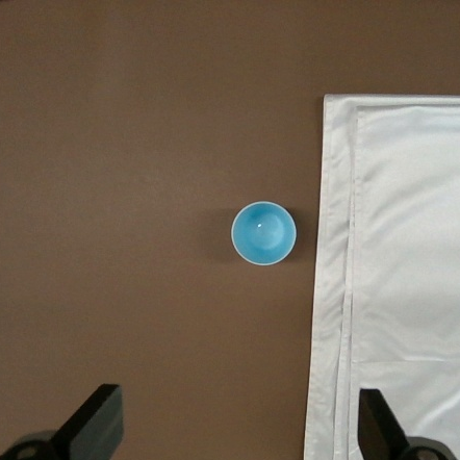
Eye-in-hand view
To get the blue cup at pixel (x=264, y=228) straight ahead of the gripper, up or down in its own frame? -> In the gripper's frame, pointing straight at the blue cup at pixel (x=264, y=228) requires the gripper to move up.
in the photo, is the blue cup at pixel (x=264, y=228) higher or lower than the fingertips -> The blue cup at pixel (x=264, y=228) is higher in the photo.
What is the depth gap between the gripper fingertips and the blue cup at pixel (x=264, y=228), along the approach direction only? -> Measured along the approach axis, the fingertips are short of the blue cup at pixel (x=264, y=228) by 15.7 inches.
